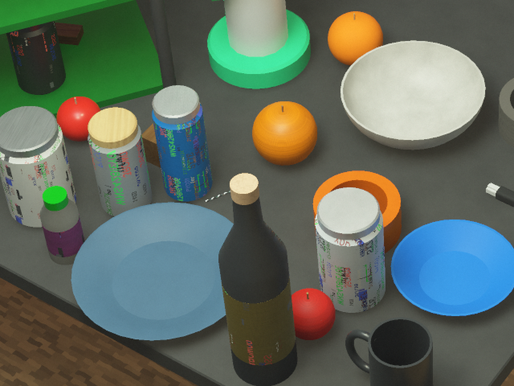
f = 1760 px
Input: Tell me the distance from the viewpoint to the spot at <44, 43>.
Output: The distance between the lens and the spot at <44, 43> is 2.33m.
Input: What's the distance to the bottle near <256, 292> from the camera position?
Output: The camera is separated from the bottle near <256, 292> by 1.92m.
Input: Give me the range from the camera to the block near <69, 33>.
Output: The depth of the block near <69, 33> is 2.46m.
